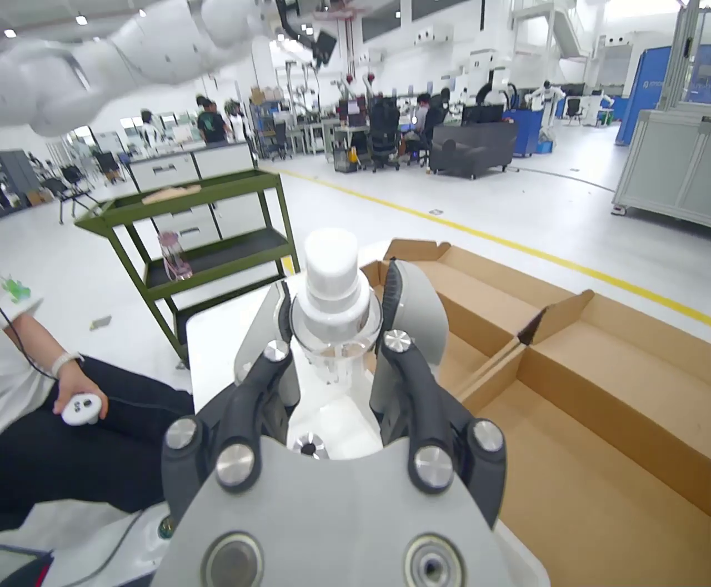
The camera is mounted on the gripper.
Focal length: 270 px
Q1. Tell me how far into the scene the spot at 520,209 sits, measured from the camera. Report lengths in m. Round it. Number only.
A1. 2.3

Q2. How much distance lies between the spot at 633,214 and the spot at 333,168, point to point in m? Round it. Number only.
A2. 4.1

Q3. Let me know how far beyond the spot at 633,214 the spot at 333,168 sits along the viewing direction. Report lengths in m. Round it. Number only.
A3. 2.8

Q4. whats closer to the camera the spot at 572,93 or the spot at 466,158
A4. spot at 466,158

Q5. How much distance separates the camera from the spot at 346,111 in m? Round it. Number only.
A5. 4.3

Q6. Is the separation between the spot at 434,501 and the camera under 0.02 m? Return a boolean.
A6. false

